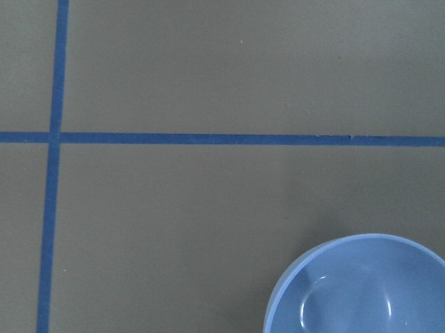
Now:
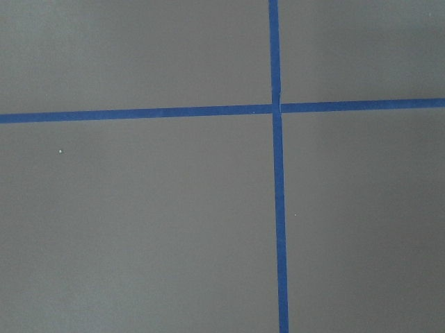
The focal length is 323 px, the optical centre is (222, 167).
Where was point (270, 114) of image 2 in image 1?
[47, 144]
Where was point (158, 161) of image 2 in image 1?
out of view
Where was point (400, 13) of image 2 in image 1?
[210, 37]
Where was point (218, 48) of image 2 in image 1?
out of view
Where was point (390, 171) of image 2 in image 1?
[192, 218]
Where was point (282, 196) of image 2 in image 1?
[57, 246]
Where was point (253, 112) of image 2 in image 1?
[28, 141]
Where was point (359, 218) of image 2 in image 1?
[153, 276]
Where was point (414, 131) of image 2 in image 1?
[221, 171]
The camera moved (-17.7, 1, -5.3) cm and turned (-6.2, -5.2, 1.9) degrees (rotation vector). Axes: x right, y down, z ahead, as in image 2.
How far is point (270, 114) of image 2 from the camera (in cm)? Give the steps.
Same point in image 1: (47, 144)
Lens distortion: small
With the camera's turn undone = (47, 144) rotated by (6.2, 5.2, -1.9) degrees = (80, 115)
Shift in x = 80 - 270 = -190 px
Pixels from centre = 80 - 222 = -142 px
Depth = (focal length * move right - pixels from centre * move ahead) / shift = (323 * (-17.7) - (-142) * (-5.3)) / (-190) = (-5717.1 - 752.6) / (-190) = -6469.7 / (-190) = 34.1 cm
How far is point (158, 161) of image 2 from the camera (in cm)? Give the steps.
Same point in image 1: out of view, so can't triangulate
Estimated depth: about 34.7 cm
